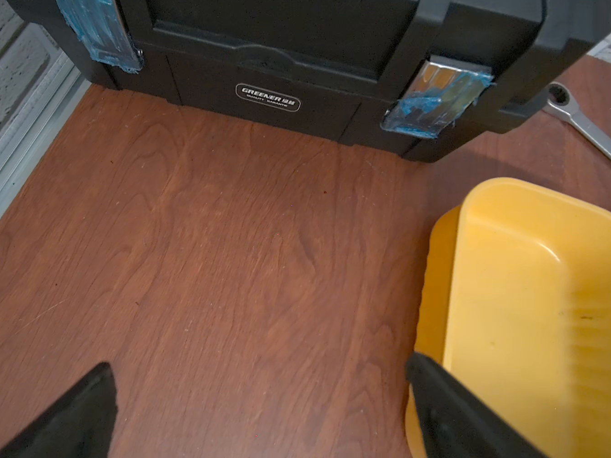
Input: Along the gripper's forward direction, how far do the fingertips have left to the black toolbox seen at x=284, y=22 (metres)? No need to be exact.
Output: 0.17 m.
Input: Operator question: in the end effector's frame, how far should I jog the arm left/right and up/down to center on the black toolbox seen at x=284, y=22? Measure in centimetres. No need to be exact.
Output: Right by 1 cm, then up by 9 cm.
